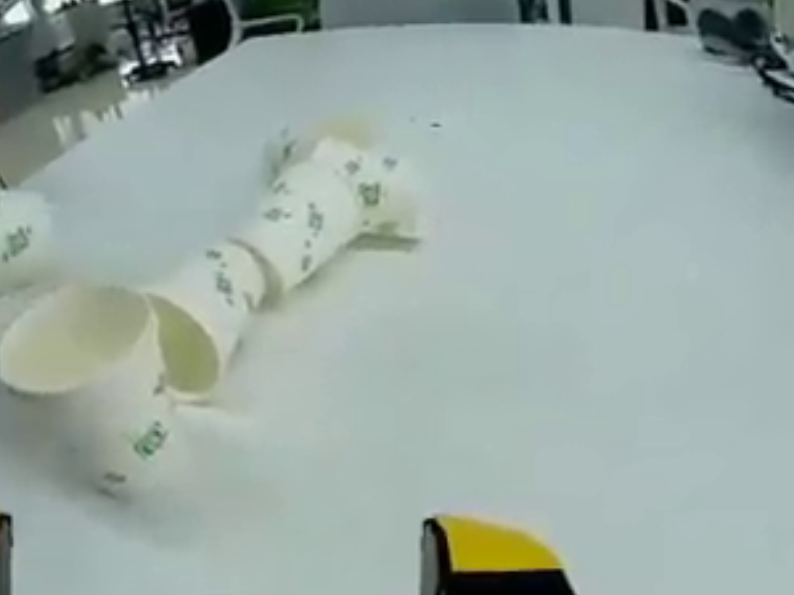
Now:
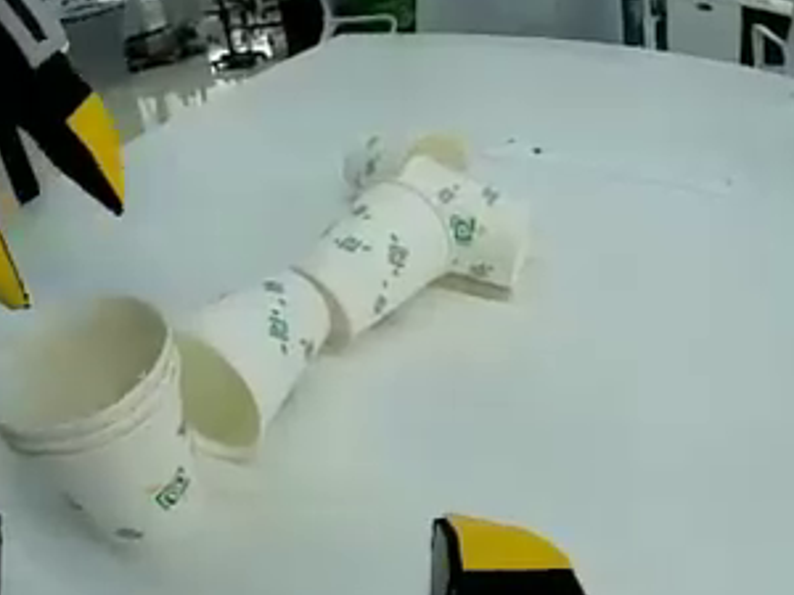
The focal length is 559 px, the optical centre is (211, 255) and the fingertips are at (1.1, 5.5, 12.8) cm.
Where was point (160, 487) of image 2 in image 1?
[138, 439]
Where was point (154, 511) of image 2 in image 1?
[135, 459]
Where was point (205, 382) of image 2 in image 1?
[169, 337]
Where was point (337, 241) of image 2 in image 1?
[263, 214]
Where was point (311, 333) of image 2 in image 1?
[250, 291]
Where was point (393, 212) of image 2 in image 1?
[308, 186]
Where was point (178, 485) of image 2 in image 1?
[155, 437]
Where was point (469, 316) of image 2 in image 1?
[385, 266]
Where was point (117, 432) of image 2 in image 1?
[109, 391]
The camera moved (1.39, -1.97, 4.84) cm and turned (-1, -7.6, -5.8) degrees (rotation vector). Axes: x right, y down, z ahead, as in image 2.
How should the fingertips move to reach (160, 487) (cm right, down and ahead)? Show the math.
Same point in image 1: (138, 439)
Lens distortion: too large to triangulate
Estimated depth ≈ 20.1 cm
Right of the camera ≈ -2.0 cm
Down from the camera ≈ 9.0 cm
Offset = (right, down, depth) - fingertips = (-2.0, 9.0, 20.1) - (1.1, 5.5, 12.8) = (-3.1, 3.5, 7.3) cm
Between the fingers? no
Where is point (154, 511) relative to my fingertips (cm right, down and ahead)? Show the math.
Same point in image 1: (135, 459)
Lens distortion: too large to triangulate
Estimated depth ≈ 21.0 cm
Right of the camera ≈ -2.3 cm
Down from the camera ≈ 10.5 cm
Offset = (right, down, depth) - fingertips = (-2.3, 10.5, 21.0) - (1.1, 5.5, 12.8) = (-3.4, 5.0, 8.2) cm
Between the fingers? no
